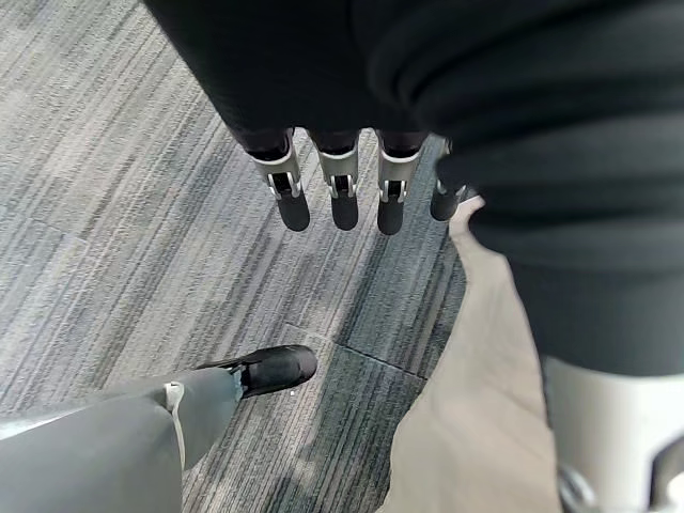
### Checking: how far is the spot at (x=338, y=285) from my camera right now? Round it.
Approx. 23 in

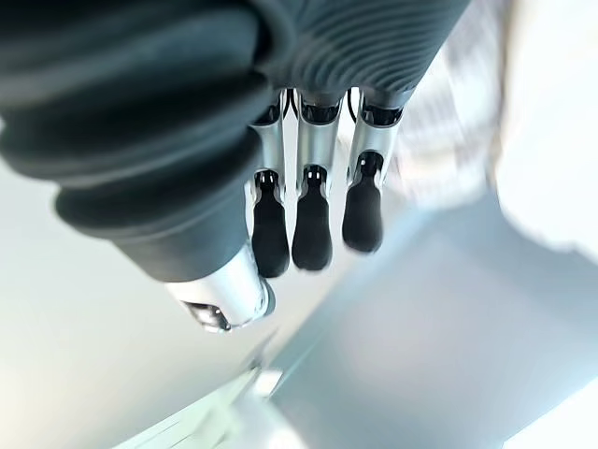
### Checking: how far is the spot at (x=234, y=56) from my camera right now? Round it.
Approx. 2 in

